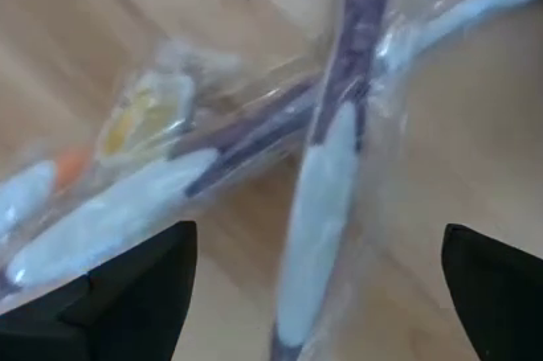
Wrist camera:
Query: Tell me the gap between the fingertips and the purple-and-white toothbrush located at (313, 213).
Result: 0.3 inches
